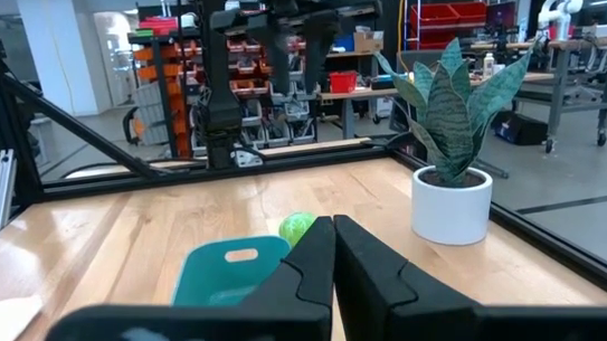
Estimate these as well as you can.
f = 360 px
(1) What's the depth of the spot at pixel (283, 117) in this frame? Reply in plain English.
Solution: The estimated depth of the spot at pixel (283, 117) from the camera is 90.5 in.
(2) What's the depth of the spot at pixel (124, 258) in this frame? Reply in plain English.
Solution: The estimated depth of the spot at pixel (124, 258) from the camera is 18.3 in.
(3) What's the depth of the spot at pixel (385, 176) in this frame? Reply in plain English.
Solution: The estimated depth of the spot at pixel (385, 176) from the camera is 26.8 in.
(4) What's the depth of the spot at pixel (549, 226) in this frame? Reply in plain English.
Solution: The estimated depth of the spot at pixel (549, 226) from the camera is 80.5 in.
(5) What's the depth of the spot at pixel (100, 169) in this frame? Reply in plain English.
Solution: The estimated depth of the spot at pixel (100, 169) from the camera is 30.8 in.
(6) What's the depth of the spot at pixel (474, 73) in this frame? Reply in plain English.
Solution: The estimated depth of the spot at pixel (474, 73) from the camera is 108.3 in.
